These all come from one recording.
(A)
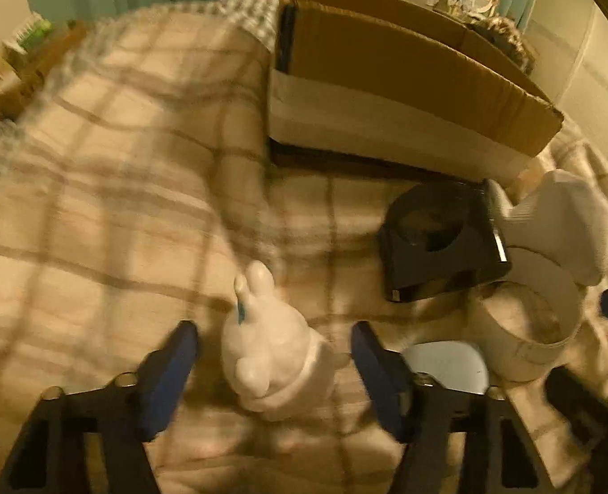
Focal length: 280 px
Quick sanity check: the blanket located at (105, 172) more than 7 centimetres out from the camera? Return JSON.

{"estimate": true}

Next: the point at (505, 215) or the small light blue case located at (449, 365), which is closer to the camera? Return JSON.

{"estimate": "small light blue case located at (449, 365)"}

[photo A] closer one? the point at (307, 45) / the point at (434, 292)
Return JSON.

{"estimate": "point at (307, 45)"}

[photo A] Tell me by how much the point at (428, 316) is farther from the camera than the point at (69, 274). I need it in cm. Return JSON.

{"estimate_cm": 4.6}

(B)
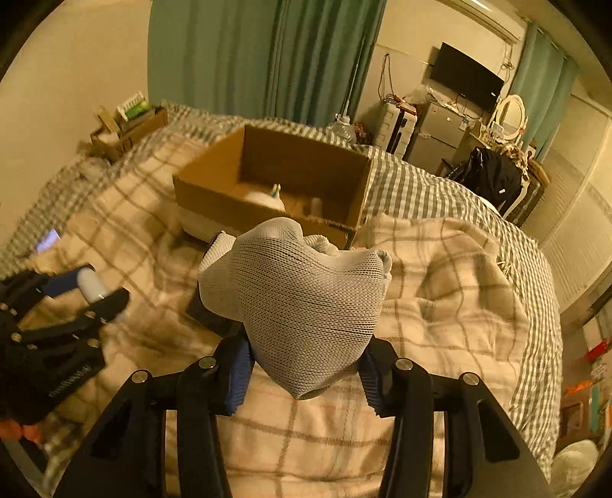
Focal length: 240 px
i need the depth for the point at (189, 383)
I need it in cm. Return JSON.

{"estimate_cm": 6.3}

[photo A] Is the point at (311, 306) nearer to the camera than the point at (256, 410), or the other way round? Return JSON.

{"estimate": "point at (256, 410)"}

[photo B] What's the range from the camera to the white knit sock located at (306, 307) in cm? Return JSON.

{"estimate_cm": 8.9}

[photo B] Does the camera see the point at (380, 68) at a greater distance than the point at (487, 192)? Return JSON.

{"estimate": true}

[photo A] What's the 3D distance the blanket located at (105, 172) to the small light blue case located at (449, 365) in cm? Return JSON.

{"estimate_cm": 20.0}

